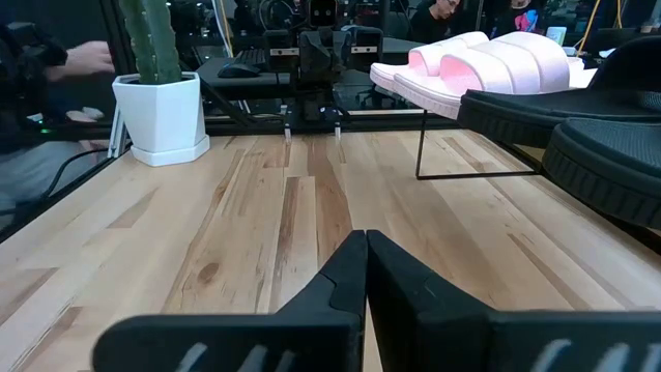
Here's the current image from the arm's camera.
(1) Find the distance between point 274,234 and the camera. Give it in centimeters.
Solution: 39.7 cm
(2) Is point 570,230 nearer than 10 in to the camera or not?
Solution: No
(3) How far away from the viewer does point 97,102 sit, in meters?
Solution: 0.720 m
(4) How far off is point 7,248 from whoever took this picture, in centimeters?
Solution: 38.2 cm
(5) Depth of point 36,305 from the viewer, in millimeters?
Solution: 303 mm
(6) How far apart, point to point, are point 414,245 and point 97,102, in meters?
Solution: 0.726 m
